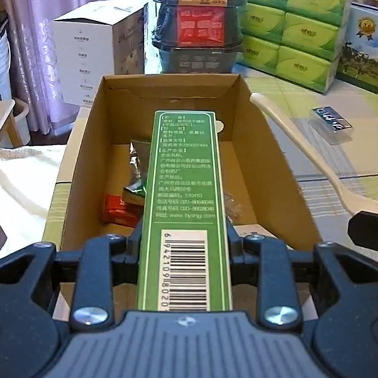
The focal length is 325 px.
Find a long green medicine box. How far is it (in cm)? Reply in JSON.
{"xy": [184, 171], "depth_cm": 12.7}
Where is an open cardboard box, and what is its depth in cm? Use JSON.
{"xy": [262, 145], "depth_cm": 39.7}
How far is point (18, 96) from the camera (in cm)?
161.3
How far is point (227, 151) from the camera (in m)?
0.530
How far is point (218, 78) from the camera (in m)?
0.478
